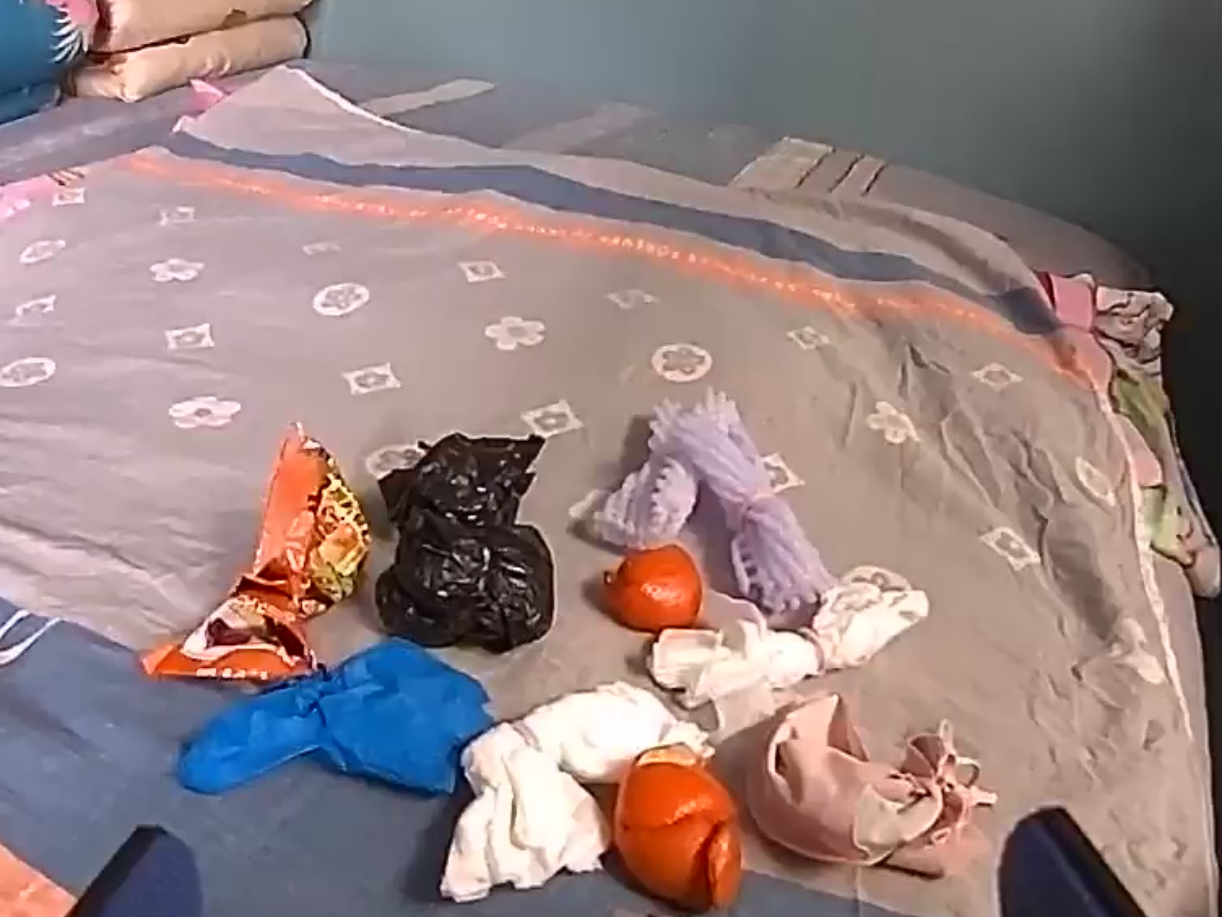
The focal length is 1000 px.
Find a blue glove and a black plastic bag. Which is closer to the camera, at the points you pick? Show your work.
Blue glove: at (335, 724), depth ≈ 37.9 cm
Black plastic bag: at (462, 542), depth ≈ 45.4 cm
Compare the depths: 37.9 < 45.4
Closer to the camera: blue glove
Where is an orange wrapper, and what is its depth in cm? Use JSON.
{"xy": [286, 569], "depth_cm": 42.9}
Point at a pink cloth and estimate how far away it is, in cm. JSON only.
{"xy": [860, 779], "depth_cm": 37.0}
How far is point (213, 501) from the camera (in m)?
0.55
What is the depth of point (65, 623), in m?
0.43
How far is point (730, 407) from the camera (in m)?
0.63
